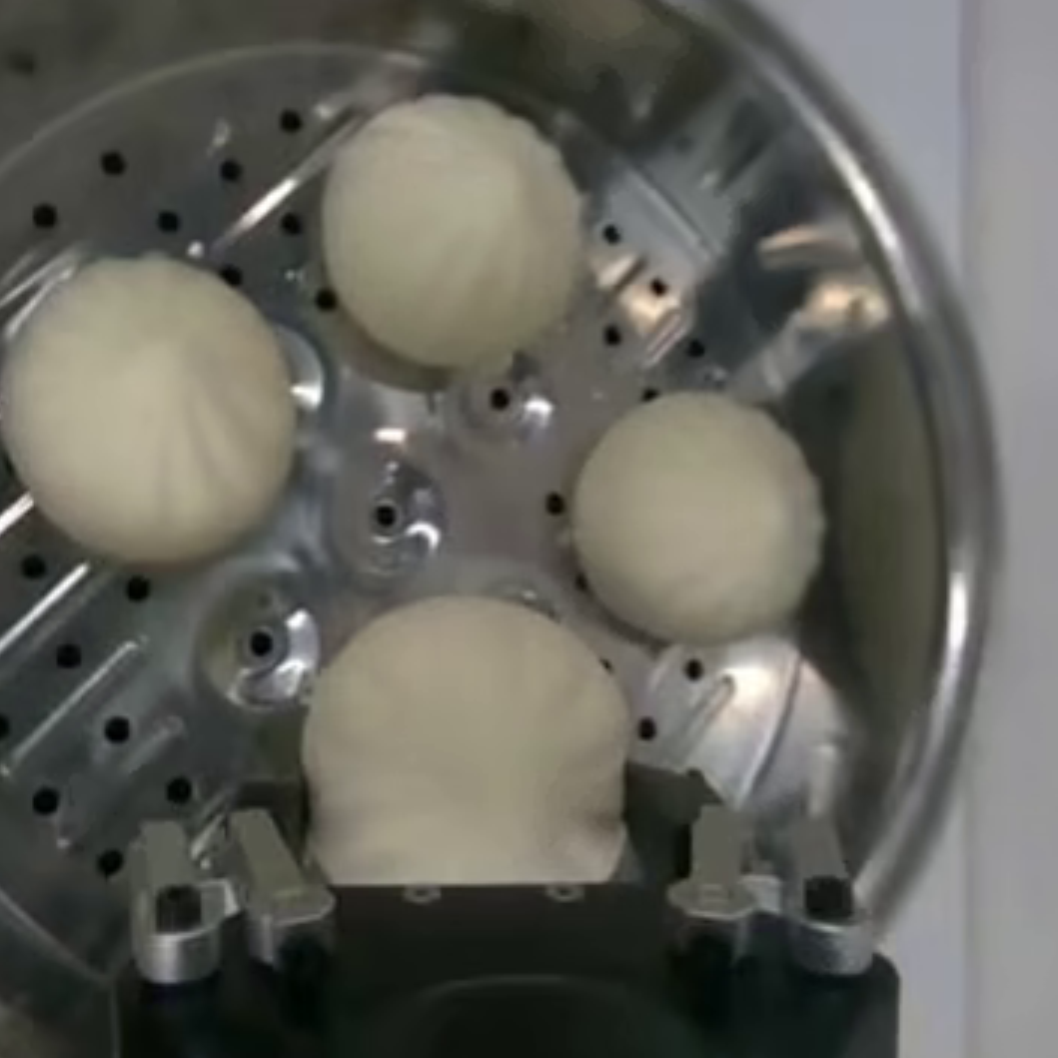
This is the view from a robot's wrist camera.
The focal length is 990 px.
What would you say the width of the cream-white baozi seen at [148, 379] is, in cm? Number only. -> 6.9
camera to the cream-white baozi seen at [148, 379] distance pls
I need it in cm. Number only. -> 22.4
